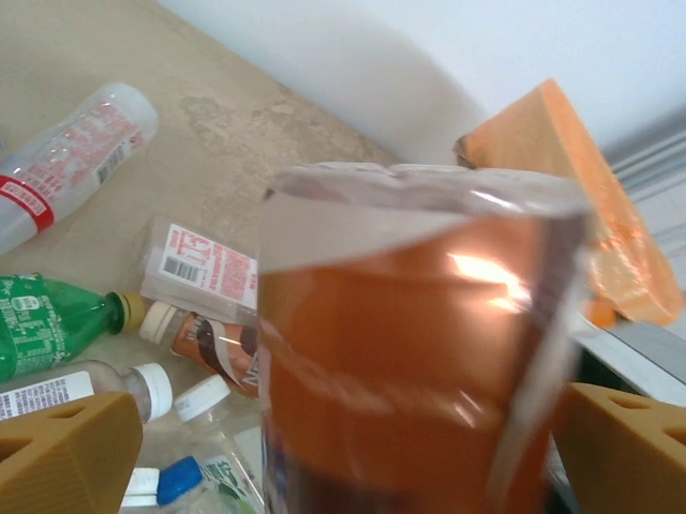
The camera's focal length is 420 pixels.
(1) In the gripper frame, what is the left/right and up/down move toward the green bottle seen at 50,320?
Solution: left by 18.6 cm, then down by 8.2 cm
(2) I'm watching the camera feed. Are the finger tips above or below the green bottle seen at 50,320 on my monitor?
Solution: below
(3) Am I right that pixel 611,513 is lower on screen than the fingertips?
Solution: yes
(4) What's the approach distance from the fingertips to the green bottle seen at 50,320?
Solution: 14.8 cm
